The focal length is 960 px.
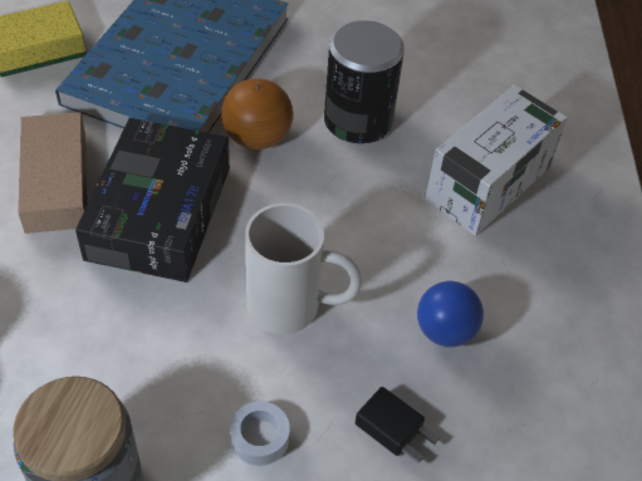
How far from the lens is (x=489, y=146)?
2.997ft

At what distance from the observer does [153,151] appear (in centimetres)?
92.5

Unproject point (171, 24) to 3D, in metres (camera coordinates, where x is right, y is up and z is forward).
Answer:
(-0.167, 0.242, 1.075)

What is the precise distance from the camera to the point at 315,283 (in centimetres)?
82.8

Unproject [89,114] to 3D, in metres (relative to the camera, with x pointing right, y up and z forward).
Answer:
(-0.244, 0.133, 1.015)

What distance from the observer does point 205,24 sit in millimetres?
1078

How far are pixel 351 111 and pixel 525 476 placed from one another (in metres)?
0.394

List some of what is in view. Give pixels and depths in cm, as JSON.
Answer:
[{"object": "plug", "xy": [393, 423], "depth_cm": 79.3}, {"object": "box", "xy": [155, 200], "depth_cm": 88.8}, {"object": "jar", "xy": [78, 455], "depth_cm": 66.4}]

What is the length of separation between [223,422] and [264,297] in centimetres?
11.1

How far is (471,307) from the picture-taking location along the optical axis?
32.58 inches

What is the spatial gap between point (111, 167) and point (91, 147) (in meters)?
0.092

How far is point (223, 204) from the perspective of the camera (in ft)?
3.124

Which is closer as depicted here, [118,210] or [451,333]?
[451,333]

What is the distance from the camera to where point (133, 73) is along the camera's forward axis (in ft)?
3.363

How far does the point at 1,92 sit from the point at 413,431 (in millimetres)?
577

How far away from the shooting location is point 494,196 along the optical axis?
912mm
